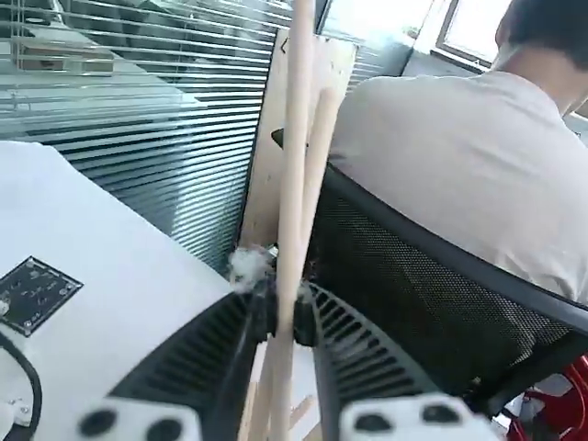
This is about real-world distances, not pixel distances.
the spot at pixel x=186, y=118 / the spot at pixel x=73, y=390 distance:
796 mm
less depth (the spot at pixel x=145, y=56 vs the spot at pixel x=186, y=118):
The spot at pixel x=145, y=56
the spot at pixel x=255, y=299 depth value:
120 mm
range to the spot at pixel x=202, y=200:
1265 mm
